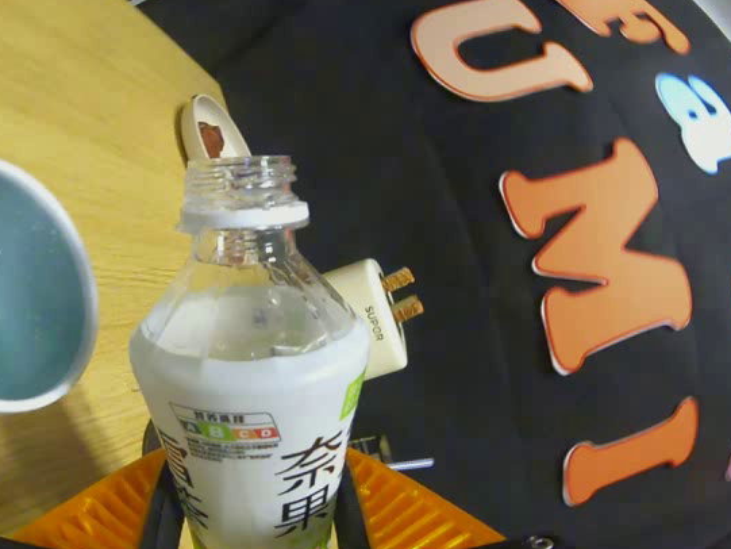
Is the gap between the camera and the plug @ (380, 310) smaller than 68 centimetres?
yes

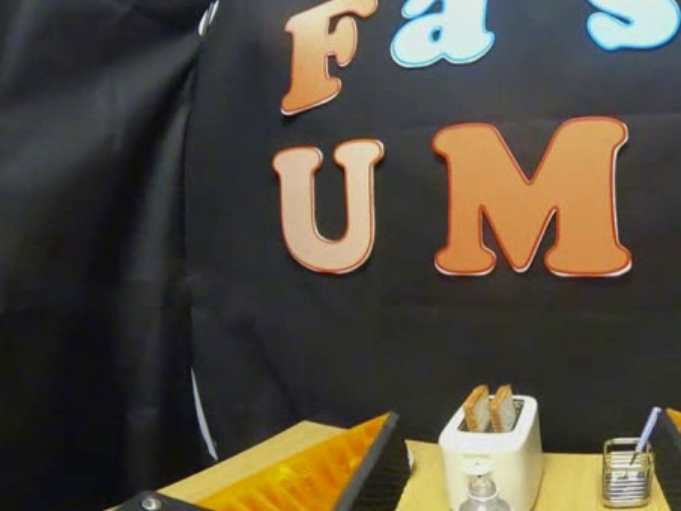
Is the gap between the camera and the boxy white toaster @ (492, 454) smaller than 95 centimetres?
yes

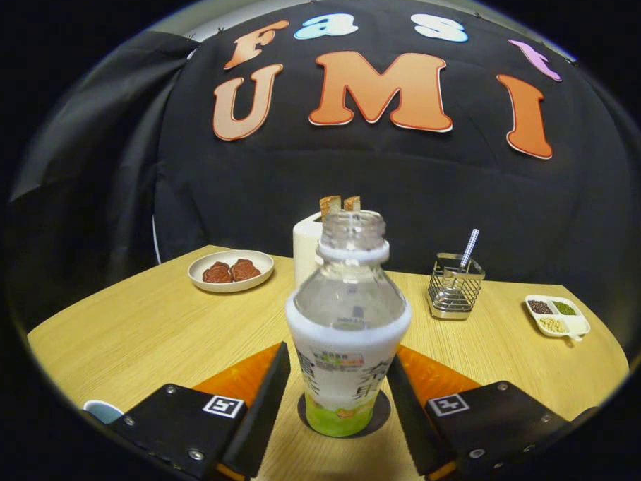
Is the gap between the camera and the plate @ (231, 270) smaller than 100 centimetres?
yes

